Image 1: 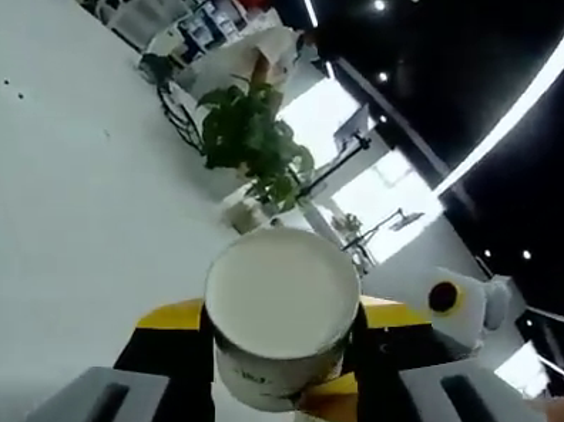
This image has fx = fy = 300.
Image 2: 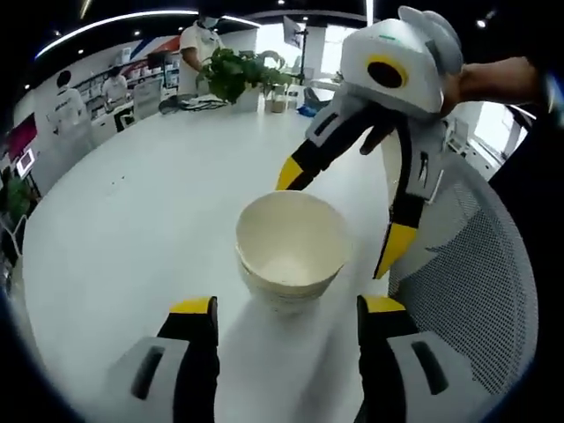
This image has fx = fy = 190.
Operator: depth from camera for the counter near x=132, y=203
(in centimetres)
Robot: 28.0 centimetres.
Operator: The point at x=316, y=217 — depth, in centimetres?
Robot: 13.7 centimetres.
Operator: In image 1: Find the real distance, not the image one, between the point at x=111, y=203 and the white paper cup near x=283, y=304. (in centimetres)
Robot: 40.3 centimetres.
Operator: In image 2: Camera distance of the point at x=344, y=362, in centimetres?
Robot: 14.1 centimetres.
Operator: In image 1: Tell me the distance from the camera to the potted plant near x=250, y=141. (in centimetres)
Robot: 69.3 centimetres.
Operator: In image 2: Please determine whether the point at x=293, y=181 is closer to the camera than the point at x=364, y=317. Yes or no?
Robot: No.
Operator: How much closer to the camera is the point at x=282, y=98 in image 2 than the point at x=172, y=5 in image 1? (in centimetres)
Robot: 109.1 centimetres.
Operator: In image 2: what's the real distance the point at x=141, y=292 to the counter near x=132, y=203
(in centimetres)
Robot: 20.3 centimetres.
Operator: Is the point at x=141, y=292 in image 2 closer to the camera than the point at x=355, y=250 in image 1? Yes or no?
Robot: Yes.
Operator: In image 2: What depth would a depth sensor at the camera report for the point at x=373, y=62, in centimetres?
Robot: 7.4 centimetres.
